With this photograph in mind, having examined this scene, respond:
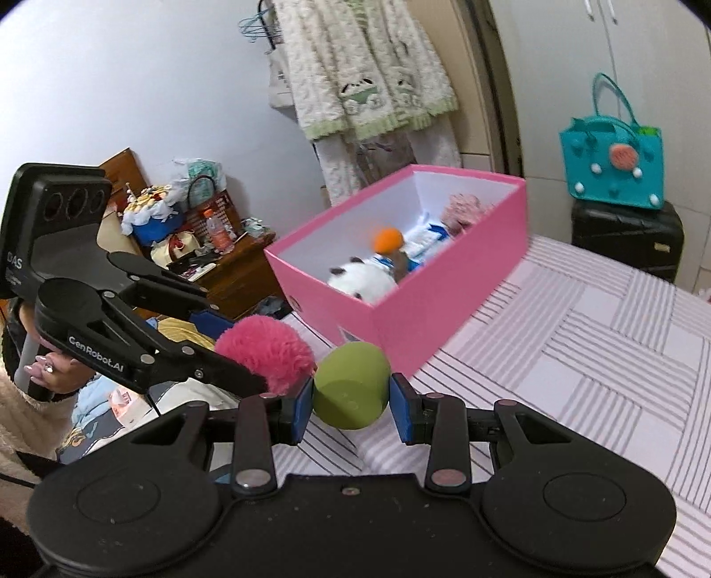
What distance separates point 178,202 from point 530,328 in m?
1.229

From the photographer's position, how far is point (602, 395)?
23.2cm

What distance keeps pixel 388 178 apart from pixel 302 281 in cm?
24.7

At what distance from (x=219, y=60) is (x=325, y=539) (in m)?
1.612

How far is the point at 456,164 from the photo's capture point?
3.910ft

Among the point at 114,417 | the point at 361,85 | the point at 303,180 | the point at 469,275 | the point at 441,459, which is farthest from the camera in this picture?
the point at 303,180

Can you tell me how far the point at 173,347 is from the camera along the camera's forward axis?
151 mm

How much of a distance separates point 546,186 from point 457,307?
896 millimetres

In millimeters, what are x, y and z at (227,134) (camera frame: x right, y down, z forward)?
(-536, -765, 1240)

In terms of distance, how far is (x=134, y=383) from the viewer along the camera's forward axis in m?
0.132

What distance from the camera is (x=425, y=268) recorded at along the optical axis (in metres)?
0.276

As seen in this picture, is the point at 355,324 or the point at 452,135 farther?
the point at 452,135

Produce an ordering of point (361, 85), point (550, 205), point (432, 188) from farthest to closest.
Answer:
point (550, 205), point (361, 85), point (432, 188)

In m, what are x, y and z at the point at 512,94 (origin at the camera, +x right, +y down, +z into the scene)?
(0.515, -0.680, 0.792)

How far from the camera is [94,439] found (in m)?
0.681

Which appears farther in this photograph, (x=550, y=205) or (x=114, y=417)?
(x=550, y=205)

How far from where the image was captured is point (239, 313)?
1188mm

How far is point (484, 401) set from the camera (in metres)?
0.278

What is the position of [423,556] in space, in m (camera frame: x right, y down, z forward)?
(0.010, 0.035, 0.037)

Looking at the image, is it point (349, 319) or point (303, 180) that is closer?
point (349, 319)

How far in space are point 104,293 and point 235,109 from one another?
1416 millimetres

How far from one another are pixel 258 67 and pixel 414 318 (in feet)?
4.877

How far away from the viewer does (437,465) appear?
60 mm
